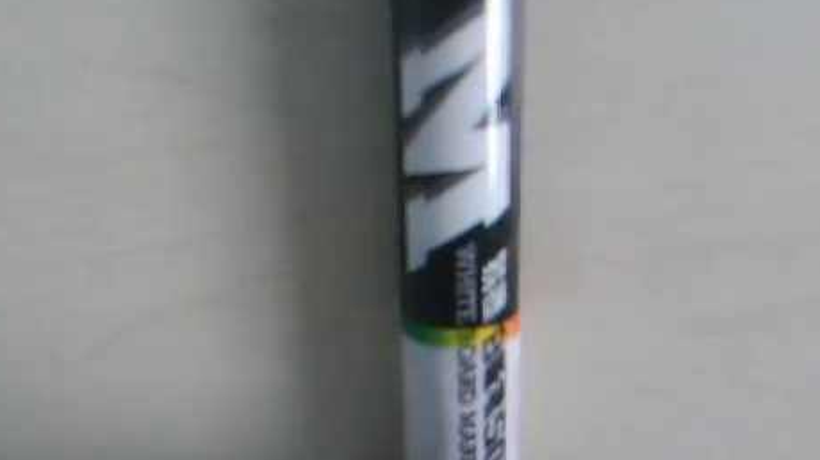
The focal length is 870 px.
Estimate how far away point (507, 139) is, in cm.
9.2
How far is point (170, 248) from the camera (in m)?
0.110
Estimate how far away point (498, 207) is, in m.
0.093
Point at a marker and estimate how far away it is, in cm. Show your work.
Pixel: (460, 377)
Endpoints: (403, 353), (519, 353)
Span in the image = 519 - 403 = 116 px
True span ≈ 1.3 cm
Depth = focal length × true span / span in the image = 870 × 1.3 / 116 = 9.8 cm
